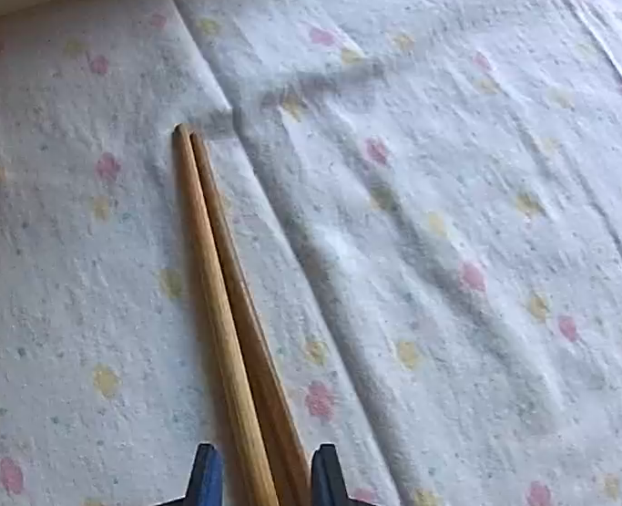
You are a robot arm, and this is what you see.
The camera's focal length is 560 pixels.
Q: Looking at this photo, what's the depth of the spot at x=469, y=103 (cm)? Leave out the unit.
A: 19.3
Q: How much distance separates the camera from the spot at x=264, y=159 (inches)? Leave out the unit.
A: 6.6
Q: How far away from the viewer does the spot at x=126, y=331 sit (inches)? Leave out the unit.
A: 5.6
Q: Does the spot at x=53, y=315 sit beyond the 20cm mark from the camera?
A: No.
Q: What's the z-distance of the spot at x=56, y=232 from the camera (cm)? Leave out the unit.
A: 14.8
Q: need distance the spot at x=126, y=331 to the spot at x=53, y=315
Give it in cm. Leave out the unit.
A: 2.1
